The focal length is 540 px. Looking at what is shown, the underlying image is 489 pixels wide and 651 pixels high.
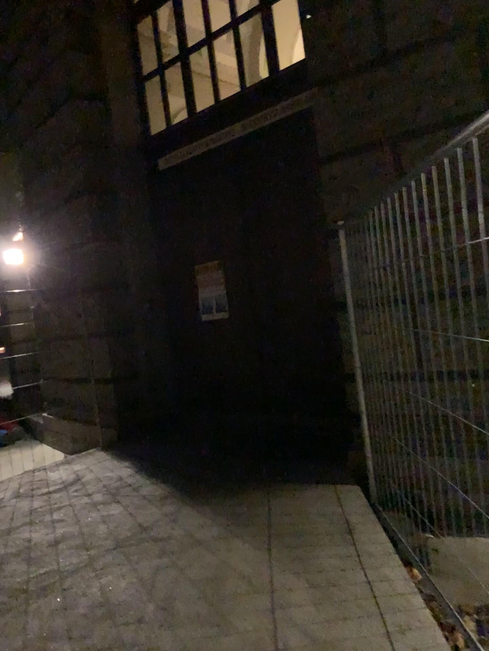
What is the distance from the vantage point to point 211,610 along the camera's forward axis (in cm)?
238

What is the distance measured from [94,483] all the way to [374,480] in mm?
2208

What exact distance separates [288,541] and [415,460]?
859mm

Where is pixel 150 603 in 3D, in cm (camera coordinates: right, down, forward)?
(-43, 131, 250)

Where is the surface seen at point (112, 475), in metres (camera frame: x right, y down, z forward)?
(-1.06, 1.27, 4.38)

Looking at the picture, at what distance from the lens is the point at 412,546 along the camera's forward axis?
2641 millimetres

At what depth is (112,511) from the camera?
3.63 metres

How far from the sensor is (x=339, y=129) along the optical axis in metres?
3.69

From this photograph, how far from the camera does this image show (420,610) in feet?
7.20

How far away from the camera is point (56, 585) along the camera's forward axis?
109 inches

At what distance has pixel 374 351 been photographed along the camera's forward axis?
3.03m

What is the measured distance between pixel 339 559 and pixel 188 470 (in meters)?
1.86

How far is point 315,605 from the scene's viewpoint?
91.3 inches

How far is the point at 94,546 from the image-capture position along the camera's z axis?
3.13 meters

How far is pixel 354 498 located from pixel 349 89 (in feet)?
8.66

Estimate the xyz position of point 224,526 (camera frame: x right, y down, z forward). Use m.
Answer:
(-0.11, 1.22, 3.17)
